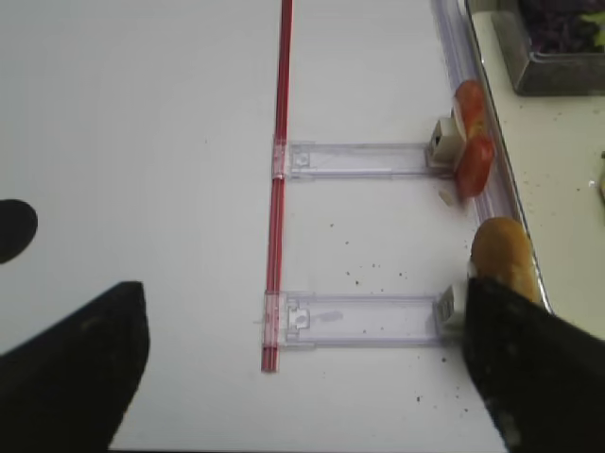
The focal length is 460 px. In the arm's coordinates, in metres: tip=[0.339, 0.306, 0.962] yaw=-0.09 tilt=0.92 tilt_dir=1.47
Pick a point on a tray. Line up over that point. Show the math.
Tray: at (514, 203)
Going straight down, the gripper lands at: (299, 416)
Gap right in the picture ≈ 0.168 m
Gap up in the picture ≈ 0.150 m
Picture right, in the arm's axes = (cos(yaw), sin(yaw)) = (cos(-0.09), sin(-0.09)) = (0.996, -0.090)
Picture up, in the arm's axes = (-sin(yaw), cos(yaw)) = (0.090, 0.996)
Move = gap right × picture right + gap up × picture up = 0.168 × (0.996, -0.090) + 0.150 × (0.090, 0.996) = (0.181, 0.134) m
Goal = tip + move = (0.339, 0.306) + (0.181, 0.134) = (0.520, 0.440) m
Length of the move = √(0.181² + 0.134²) = 0.225 m
Lined up already (within 0.02 m)? 0.225 ≥ 0.02, so no
